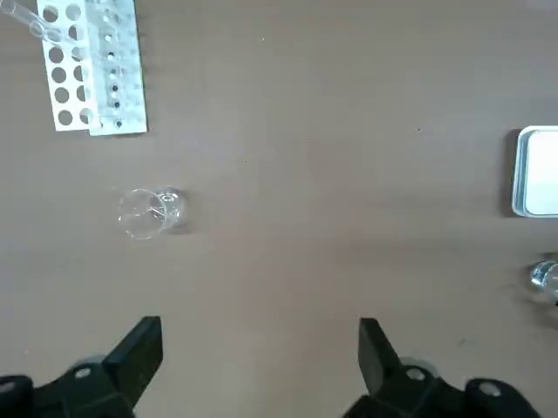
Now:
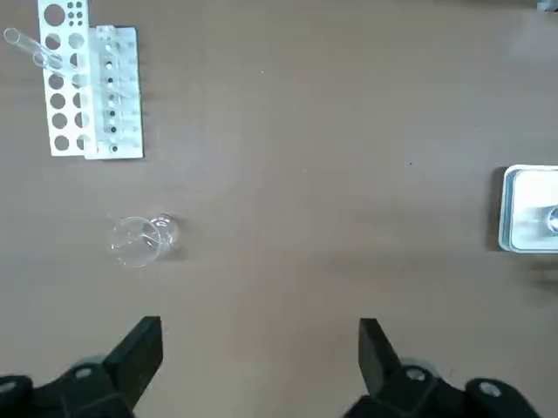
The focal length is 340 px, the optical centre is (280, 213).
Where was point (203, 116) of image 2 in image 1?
[205, 87]
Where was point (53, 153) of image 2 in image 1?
[57, 128]
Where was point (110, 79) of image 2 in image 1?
[111, 53]
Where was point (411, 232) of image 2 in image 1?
[420, 200]
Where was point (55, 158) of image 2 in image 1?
[59, 134]
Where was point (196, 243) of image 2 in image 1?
[203, 216]
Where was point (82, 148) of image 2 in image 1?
[86, 122]
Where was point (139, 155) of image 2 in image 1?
[144, 129]
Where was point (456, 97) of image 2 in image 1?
[466, 56]
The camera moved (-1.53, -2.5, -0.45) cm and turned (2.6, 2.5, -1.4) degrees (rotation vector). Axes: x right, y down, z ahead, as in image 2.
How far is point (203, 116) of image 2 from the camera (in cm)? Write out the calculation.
Same point in image 1: (205, 87)
Lens distortion: small
Without the rotation = (205, 87) rotated by (-2.6, -2.5, 1.4) degrees = (194, 101)
Disparity in y = 101 - 116 = -15 px
Pixels from centre = 101 - 213 = -112 px
Depth = (focal length * move down - pixels from centre * move ahead) / disparity = (340 * (-2.5) - (-112) * (-0.45)) / (-15) = (-850 - 50.4) / (-15) = -900.4 / (-15) = 60.0 cm
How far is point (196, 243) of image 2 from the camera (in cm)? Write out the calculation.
Same point in image 1: (203, 216)
Lens distortion: small
Without the rotation = (203, 216) rotated by (-2.6, -2.5, 1.4) degrees = (187, 229)
Disparity in y = 229 - 243 = -14 px
Pixels from centre = 229 - 213 = 16 px
Depth = (focal length * move down - pixels from centre * move ahead) / disparity = (340 * (-2.5) - 16 * (-0.45)) / (-14) = (-850 - (-7.2)) / (-14) = -842.8 / (-14) = 60.2 cm
